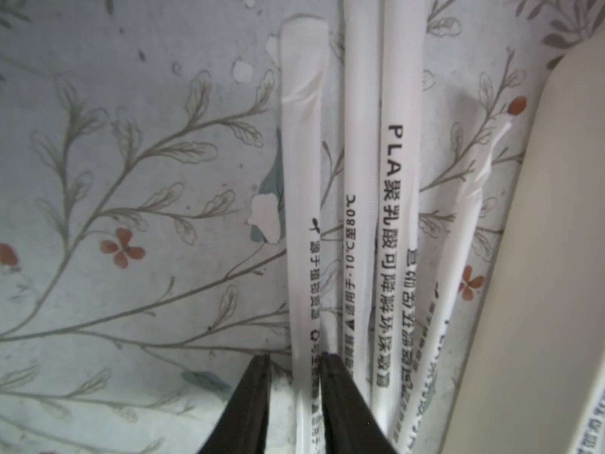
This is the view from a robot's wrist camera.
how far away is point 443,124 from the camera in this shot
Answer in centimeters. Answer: 8.5
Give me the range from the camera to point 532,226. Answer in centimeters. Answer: 8.3
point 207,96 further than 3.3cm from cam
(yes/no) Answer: yes
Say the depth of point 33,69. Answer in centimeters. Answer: 6.6
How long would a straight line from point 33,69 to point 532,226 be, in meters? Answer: 0.153
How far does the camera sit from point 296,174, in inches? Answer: 3.1
